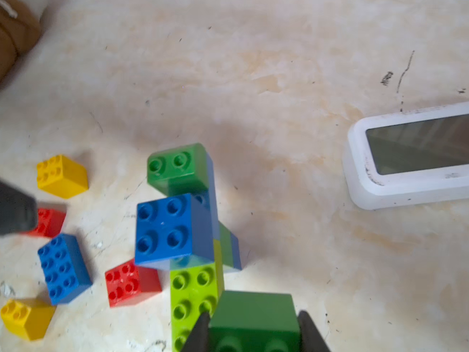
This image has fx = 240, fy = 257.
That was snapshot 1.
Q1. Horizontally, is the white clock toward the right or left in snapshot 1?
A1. right

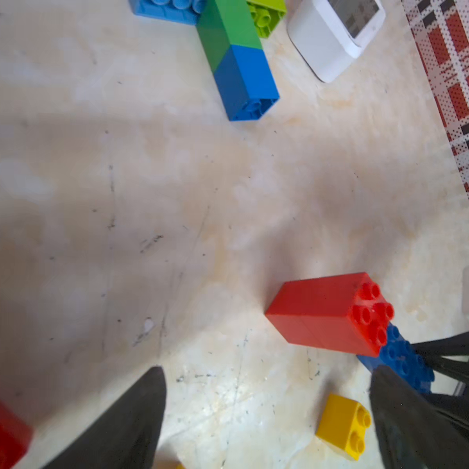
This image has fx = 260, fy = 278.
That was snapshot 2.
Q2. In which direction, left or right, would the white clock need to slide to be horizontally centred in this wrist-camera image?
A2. left

